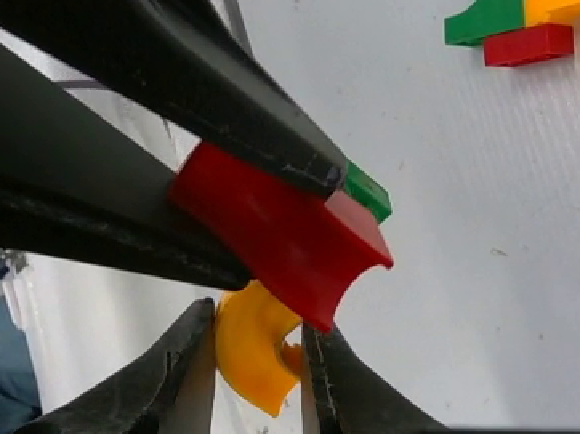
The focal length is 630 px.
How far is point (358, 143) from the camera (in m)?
0.292
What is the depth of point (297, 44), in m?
0.316
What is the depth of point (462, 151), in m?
0.247
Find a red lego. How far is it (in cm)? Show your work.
Location: (548, 40)
Edge pixels: (485, 55), (572, 36)
Size in the image = sqrt((572 - 485)^2 + (55 - 36)^2) = 89 px
True size ≈ 2.8 cm
Depth = focal length * true size / size in the image = 630 * 2.8 / 89 = 19.8 cm
